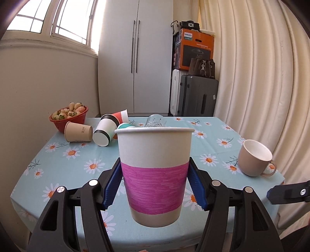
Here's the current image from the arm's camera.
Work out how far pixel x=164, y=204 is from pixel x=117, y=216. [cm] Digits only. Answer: 13.5
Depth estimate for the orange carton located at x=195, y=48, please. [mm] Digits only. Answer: 1116
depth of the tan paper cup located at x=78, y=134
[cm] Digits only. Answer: 31.7
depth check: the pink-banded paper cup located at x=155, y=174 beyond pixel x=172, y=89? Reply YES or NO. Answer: NO
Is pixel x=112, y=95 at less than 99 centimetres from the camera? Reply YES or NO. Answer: NO
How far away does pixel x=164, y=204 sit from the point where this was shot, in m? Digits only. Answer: 0.082
